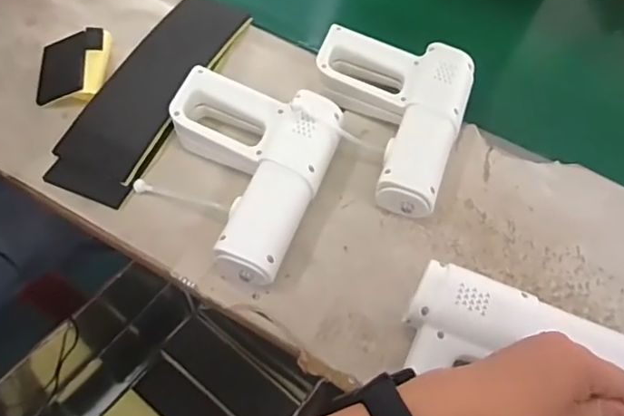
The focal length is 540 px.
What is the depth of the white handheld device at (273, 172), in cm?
57.2
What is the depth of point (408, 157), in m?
0.588
